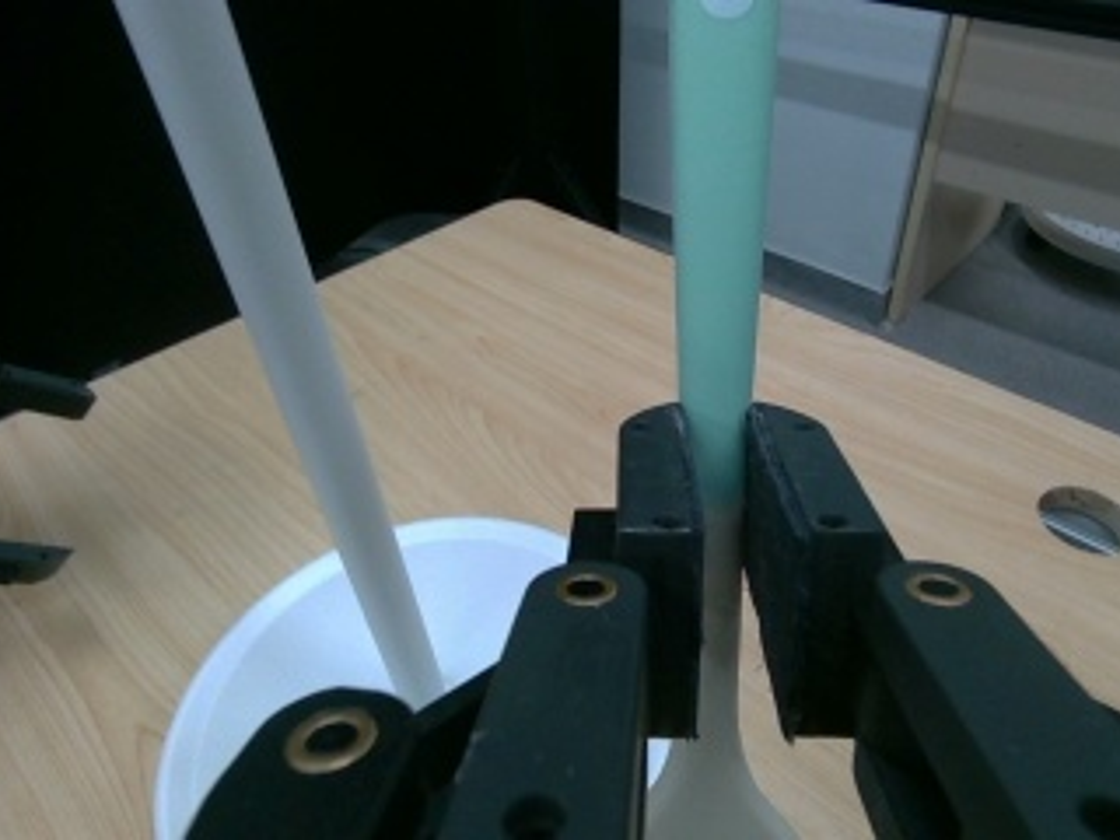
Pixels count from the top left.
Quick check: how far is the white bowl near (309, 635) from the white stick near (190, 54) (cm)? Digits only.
27.5
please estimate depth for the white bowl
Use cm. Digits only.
34.8
